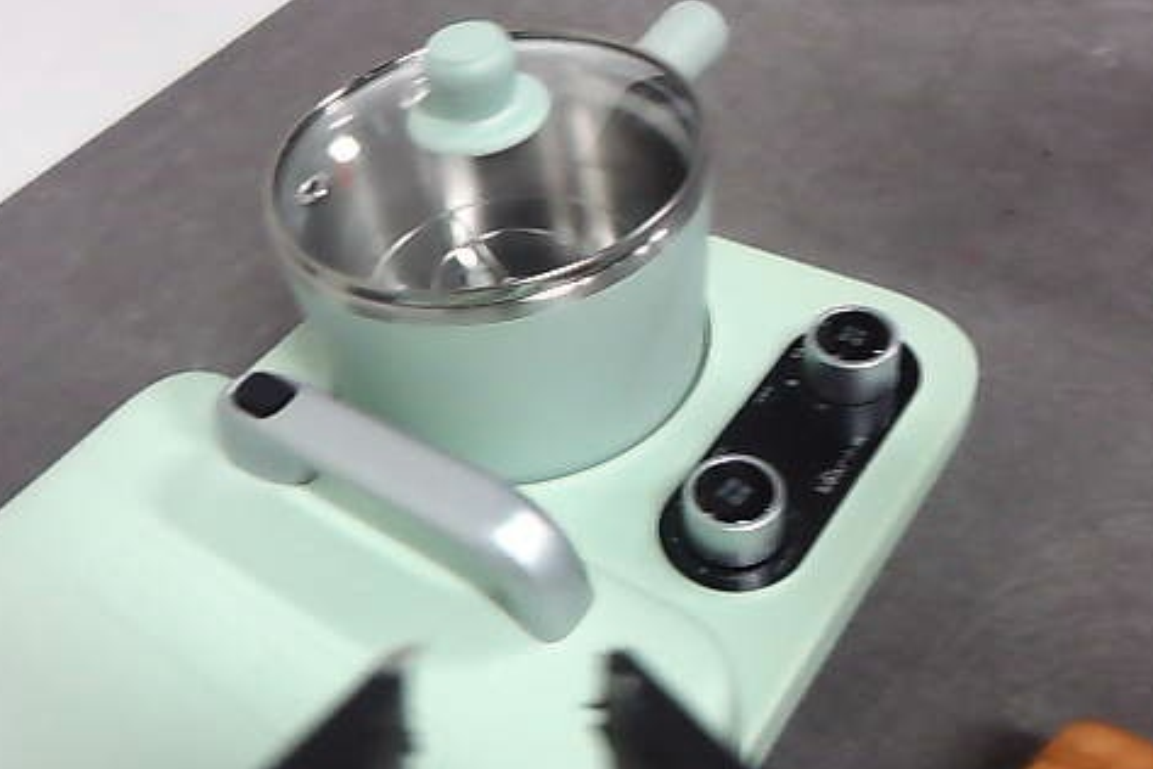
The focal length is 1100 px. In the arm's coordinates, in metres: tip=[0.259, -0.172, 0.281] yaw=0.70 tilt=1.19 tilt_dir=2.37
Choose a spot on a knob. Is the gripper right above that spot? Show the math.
Knob: at (463, 83)
Spot straight below the gripper: below the picture
Error right in the picture ~ -0.029 m
Error up in the picture ~ 0.267 m
Picture right, in the arm's axes = (cos(yaw), sin(yaw)) = (cos(0.70), sin(0.70)) = (0.765, 0.644)
Picture up, in the arm's axes = (-sin(yaw), cos(yaw)) = (-0.644, 0.765)
Move = error right * picture right + error up * picture up = -0.029 * (0.765, 0.644) + 0.267 * (-0.644, 0.765) = (-0.194, 0.186) m
New position = tip + move = (0.259, -0.172) + (-0.194, 0.186) = (0.065, 0.014) m
Distance to move = sqrt((-0.194)**2 + 0.186**2) = 0.269 m
Lined up (within 0.02 m)? 0.269 >= 0.02, so no
